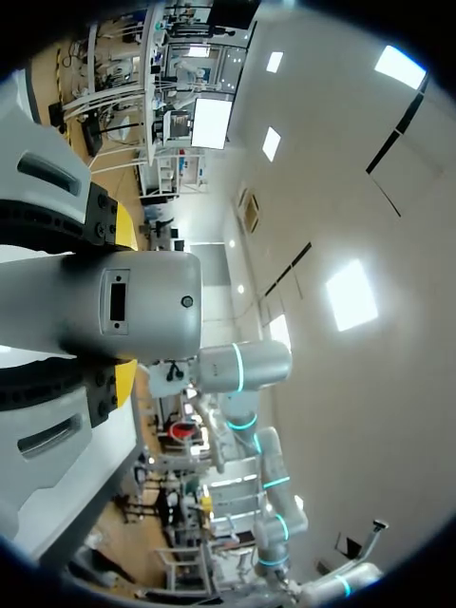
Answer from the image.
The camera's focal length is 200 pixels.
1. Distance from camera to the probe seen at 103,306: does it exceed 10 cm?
No.
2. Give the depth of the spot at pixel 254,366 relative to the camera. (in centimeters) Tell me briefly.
Looks like 36 cm.
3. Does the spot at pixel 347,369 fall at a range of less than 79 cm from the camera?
No.
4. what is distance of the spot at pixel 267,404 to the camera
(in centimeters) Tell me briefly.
Maybe 394 cm.
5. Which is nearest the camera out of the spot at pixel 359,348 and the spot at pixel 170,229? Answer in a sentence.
That's the spot at pixel 359,348.
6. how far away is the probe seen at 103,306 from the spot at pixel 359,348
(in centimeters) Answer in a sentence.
It comes to 225 cm.
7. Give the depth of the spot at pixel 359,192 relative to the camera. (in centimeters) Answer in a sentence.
It's about 139 cm away.
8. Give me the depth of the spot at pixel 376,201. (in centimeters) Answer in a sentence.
Its depth is about 124 cm.
